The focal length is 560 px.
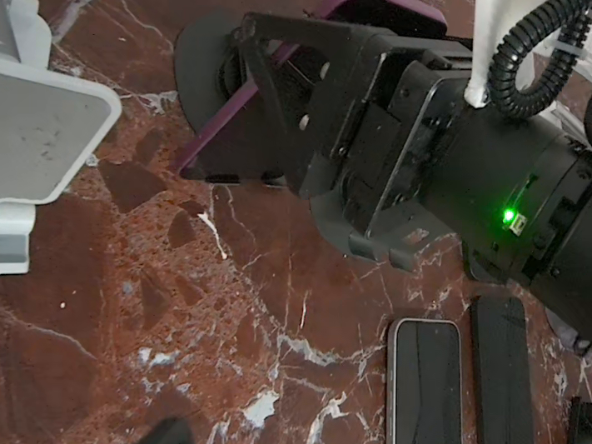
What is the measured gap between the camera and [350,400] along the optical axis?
0.370 metres

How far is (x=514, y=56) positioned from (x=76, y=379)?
0.739 feet

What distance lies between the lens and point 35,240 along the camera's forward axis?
0.918ft

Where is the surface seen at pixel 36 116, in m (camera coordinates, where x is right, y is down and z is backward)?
(-0.079, -0.033, -0.199)

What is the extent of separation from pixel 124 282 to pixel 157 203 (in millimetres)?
39

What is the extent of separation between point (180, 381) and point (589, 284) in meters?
0.207

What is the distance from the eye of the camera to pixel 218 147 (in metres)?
0.306

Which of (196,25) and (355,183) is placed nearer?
(355,183)

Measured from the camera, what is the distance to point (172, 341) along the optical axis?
1.012ft

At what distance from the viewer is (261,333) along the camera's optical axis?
0.339 meters

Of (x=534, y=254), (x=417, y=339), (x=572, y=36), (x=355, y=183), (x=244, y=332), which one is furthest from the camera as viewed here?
(x=417, y=339)

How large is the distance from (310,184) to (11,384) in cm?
14.5

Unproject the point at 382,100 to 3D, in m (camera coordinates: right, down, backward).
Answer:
(0.031, -0.041, -0.197)

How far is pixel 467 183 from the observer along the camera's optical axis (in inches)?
7.75

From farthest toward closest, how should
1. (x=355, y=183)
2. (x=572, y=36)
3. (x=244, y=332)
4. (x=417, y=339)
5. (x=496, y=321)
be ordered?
(x=496, y=321) → (x=417, y=339) → (x=244, y=332) → (x=355, y=183) → (x=572, y=36)

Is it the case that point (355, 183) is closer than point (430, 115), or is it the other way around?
point (430, 115)

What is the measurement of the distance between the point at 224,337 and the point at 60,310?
0.080 metres

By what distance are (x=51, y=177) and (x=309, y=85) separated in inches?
3.86

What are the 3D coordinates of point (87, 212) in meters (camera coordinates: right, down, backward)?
(-0.092, -0.007, -0.293)

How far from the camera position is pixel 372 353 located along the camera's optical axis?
387 millimetres

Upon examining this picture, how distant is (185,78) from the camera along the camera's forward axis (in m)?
0.329

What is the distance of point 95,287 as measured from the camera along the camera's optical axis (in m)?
0.291

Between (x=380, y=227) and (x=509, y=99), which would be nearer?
(x=509, y=99)
